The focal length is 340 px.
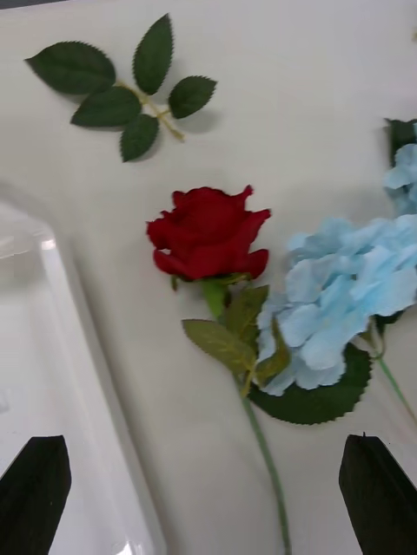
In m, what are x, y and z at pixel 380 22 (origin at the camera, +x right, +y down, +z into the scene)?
(0.185, -0.271, 0.357)

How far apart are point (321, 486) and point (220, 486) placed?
85 mm

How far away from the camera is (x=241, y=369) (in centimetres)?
24.9

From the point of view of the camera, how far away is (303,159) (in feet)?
1.04

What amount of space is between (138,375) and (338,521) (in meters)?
0.20

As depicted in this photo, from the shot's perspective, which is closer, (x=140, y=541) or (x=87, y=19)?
(x=140, y=541)

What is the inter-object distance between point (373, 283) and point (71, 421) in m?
0.23

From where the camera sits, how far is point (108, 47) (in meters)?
0.30

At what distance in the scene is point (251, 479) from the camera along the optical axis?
265 mm

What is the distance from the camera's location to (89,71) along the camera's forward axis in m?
0.28

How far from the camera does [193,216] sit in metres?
0.23

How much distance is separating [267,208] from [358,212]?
0.296ft

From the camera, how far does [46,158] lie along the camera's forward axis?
27.4cm

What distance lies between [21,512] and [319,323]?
0.649ft

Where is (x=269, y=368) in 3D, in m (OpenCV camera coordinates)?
(0.045, 0.065, 0.242)

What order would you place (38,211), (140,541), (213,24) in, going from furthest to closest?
(213,24) → (38,211) → (140,541)

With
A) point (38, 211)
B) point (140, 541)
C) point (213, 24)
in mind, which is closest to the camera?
point (140, 541)

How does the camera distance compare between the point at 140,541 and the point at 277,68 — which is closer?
the point at 140,541

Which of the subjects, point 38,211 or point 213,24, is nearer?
point 38,211

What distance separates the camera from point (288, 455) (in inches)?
10.76

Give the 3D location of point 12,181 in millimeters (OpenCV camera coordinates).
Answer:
(-153, -76, 266)

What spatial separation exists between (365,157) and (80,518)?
385mm

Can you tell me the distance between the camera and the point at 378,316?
11.94 inches
